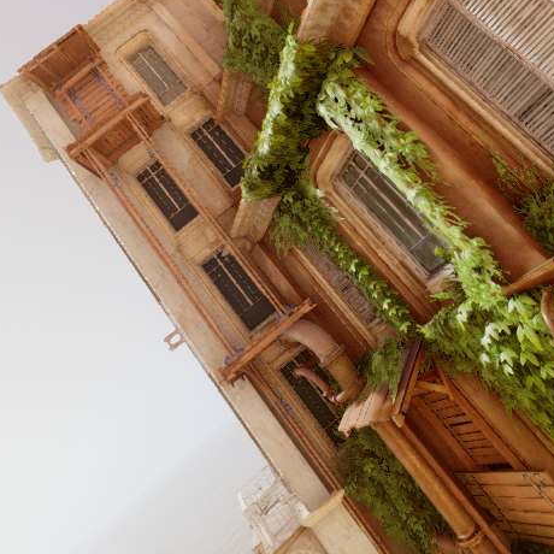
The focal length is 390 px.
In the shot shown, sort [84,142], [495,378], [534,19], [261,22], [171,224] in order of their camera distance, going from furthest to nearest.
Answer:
[171,224] → [84,142] → [261,22] → [495,378] → [534,19]

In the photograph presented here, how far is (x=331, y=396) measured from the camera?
850 centimetres

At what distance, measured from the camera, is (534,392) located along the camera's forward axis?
569cm

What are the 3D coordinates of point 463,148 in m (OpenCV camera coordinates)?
(2.46, -1.71, 4.95)

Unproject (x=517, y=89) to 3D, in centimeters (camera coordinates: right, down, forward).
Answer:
(286, -223, 438)

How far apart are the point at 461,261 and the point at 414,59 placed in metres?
2.83

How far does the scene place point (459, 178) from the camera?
15.9 feet

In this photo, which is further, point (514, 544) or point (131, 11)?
point (131, 11)

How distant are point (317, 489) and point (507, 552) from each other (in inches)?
163

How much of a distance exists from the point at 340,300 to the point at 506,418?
3835mm

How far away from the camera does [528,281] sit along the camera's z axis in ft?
15.8

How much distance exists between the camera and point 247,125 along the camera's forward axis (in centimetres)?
1181

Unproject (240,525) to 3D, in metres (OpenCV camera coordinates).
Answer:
(-6.03, 40.63, 67.26)

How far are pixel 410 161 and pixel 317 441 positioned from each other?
25.9 feet

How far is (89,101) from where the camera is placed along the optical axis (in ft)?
41.4

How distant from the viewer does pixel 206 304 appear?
442 inches

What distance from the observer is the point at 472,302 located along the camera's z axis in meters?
5.79

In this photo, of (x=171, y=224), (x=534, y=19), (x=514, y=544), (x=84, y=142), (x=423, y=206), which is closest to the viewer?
(x=534, y=19)

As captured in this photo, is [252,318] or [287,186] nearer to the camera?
[287,186]

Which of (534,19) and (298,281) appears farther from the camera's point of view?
(298,281)

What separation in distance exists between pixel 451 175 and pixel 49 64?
13060 millimetres

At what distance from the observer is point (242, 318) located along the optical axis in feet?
37.7

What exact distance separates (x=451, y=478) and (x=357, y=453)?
2544 mm
